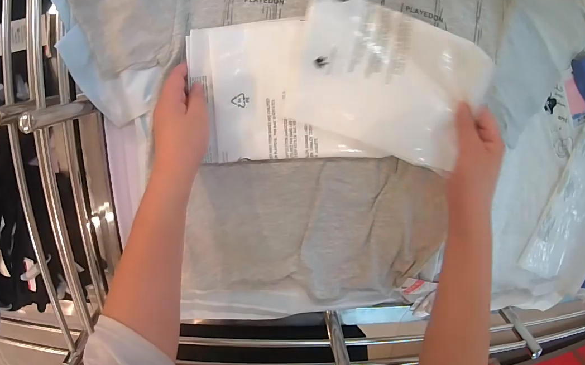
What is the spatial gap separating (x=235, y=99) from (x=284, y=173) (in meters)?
0.121

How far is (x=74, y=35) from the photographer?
338 mm

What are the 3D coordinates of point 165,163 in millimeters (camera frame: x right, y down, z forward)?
(-136, -23, 353)

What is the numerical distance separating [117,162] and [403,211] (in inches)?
16.32

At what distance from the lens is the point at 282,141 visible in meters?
0.429

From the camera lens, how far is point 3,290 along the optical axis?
37.1 cm

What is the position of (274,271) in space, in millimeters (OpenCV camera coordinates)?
(-26, 132, 501)

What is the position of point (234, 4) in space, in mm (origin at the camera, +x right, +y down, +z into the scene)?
(-64, -231, 393)

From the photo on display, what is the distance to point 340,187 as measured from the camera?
0.477 metres

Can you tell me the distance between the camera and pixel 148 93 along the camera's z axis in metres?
0.396

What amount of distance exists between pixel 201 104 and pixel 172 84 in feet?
0.137

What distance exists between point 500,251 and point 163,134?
562 mm

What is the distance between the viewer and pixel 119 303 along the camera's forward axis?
11.26 inches

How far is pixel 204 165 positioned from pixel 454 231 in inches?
12.76

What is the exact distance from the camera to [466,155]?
0.355 meters

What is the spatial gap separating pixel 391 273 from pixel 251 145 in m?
0.281

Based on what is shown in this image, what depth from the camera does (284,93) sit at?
0.418 m

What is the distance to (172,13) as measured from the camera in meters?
0.370
